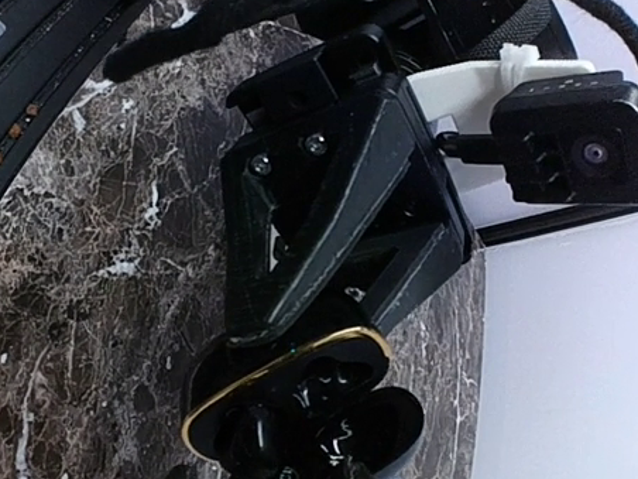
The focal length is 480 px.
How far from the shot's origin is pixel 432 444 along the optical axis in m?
0.55

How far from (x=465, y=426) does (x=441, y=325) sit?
0.548 ft

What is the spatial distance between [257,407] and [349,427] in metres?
0.02

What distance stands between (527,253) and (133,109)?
0.78 m

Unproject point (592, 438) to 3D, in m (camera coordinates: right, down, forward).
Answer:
(0.413, 0.291, 0.604)

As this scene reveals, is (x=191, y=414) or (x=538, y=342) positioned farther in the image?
(x=538, y=342)

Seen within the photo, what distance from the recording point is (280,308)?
0.361 feet

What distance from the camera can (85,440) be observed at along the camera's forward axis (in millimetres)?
222

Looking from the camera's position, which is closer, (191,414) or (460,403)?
(191,414)

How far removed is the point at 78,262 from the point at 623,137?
0.26 metres

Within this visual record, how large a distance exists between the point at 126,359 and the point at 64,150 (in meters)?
0.13

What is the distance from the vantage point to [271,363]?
103mm

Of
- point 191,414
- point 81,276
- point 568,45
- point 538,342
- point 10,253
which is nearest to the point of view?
point 191,414

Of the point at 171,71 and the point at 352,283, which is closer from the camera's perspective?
the point at 352,283

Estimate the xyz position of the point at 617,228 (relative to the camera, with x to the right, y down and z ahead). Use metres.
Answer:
(0.547, -0.020, 0.773)

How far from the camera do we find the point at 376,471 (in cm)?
10.0

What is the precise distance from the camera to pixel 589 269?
0.77 metres

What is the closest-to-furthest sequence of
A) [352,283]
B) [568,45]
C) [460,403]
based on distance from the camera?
[352,283]
[568,45]
[460,403]

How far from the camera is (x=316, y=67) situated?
0.15 meters

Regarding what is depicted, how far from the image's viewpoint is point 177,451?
26.9 cm

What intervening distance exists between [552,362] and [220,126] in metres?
0.65

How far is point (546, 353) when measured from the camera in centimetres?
72.9

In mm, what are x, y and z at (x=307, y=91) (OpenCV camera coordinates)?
(-3, -50, 157)
